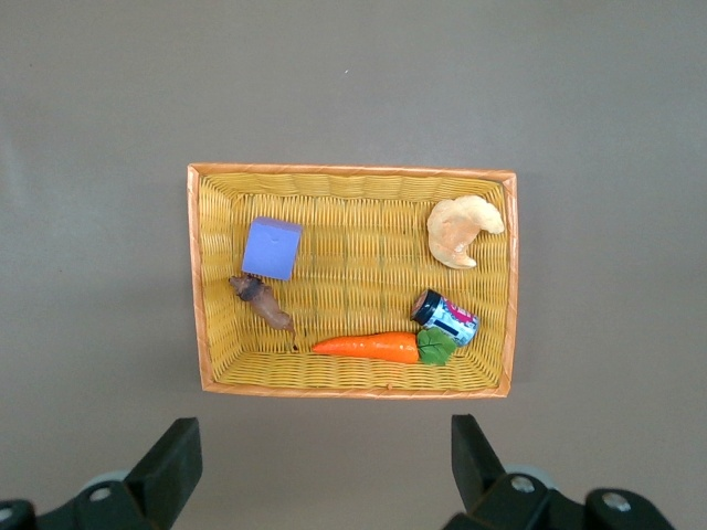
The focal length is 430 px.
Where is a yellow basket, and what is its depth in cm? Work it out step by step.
Position in the image: (365, 265)
Edge pixels: (192, 278), (516, 285)
Size in the image = √((516 - 192)² + (285 - 278)²) = 324 px
Physical size ≈ 39.4 cm
Distance = focal length · physical size / size in the image = 430 · 39.4 / 324 = 52.3 cm
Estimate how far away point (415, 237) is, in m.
0.573
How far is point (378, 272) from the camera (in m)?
0.579
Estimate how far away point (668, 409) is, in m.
0.612
